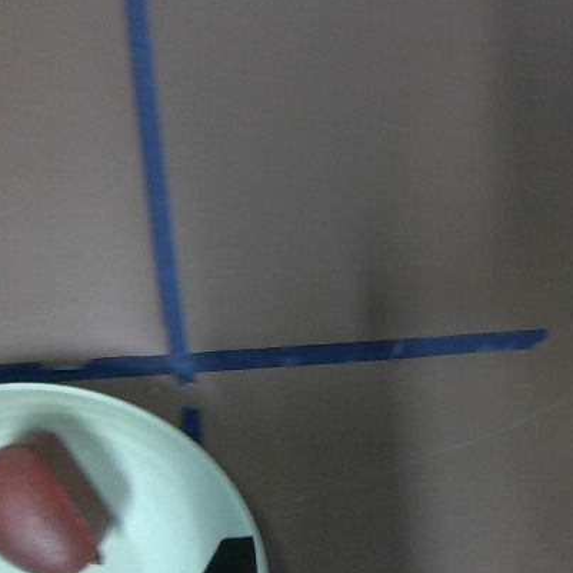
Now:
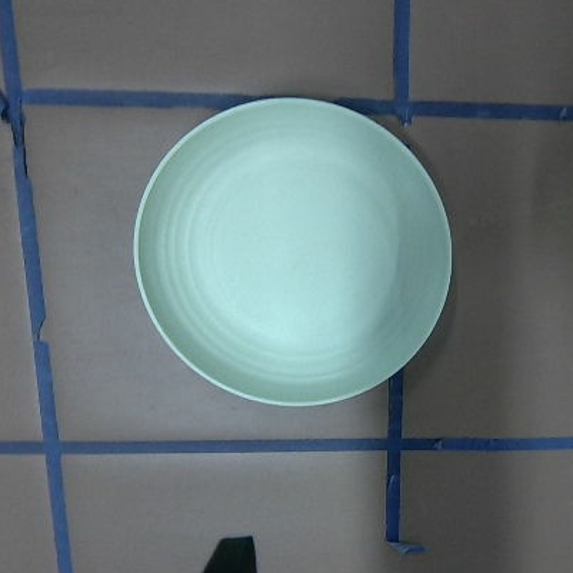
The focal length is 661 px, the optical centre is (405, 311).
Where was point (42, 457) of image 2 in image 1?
out of view
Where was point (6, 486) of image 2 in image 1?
out of view
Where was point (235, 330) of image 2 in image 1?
out of view
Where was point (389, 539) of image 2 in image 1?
out of view
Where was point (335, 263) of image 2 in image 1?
out of view
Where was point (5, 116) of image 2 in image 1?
out of view
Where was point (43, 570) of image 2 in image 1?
out of view
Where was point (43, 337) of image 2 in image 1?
out of view
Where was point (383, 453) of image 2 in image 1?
out of view
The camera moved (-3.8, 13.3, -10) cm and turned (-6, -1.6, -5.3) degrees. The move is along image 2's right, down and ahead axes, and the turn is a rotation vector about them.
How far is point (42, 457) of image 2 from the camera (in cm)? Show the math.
In image 1: out of view, so can't triangulate
Depth by eye ≈ 47.9 cm
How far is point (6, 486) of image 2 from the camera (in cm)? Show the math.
In image 1: out of view, so can't triangulate
Depth by eye ≈ 48.2 cm
